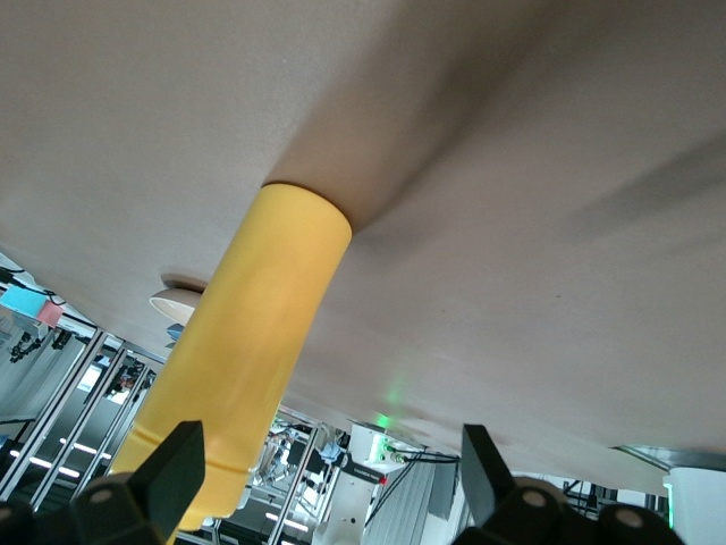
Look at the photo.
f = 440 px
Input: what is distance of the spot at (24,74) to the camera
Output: 24 cm
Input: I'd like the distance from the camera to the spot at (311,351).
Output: 64 cm
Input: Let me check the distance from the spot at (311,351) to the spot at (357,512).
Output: 83 cm
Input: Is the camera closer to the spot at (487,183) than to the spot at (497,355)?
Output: Yes
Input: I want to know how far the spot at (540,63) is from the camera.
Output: 13 cm
